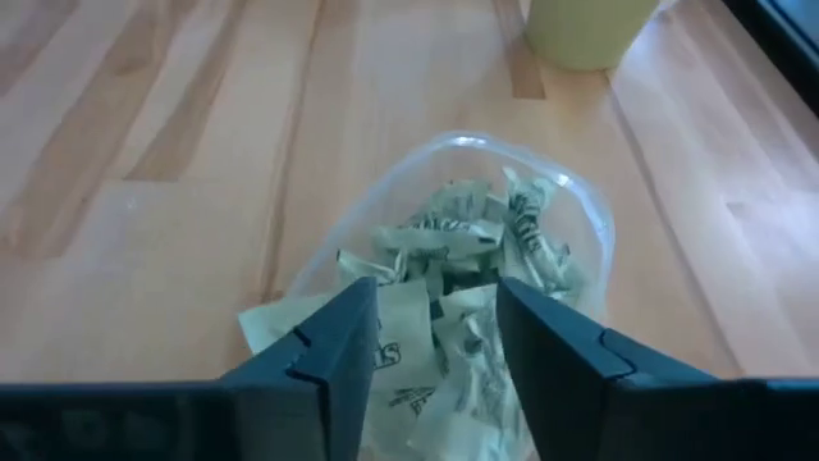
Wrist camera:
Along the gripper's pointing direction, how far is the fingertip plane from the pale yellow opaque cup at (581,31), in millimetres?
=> 210 mm along the approach axis.
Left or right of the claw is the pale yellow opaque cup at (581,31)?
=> Right!
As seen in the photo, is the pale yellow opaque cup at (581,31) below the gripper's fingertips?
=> No.
